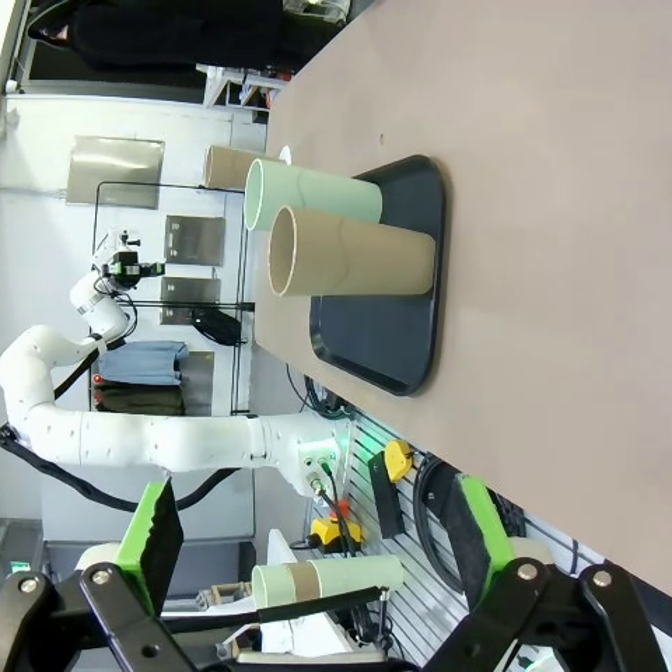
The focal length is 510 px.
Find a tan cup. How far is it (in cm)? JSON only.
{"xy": [324, 252], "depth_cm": 44.0}
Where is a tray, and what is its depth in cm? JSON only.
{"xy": [377, 339], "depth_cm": 61.9}
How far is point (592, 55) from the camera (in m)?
0.291
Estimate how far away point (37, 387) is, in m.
0.971
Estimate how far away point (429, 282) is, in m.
0.501
